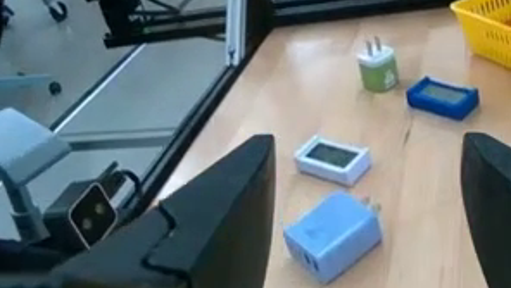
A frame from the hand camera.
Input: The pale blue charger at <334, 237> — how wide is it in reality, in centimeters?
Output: Maybe 6.0 cm.
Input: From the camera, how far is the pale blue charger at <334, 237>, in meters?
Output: It's 0.386 m away.
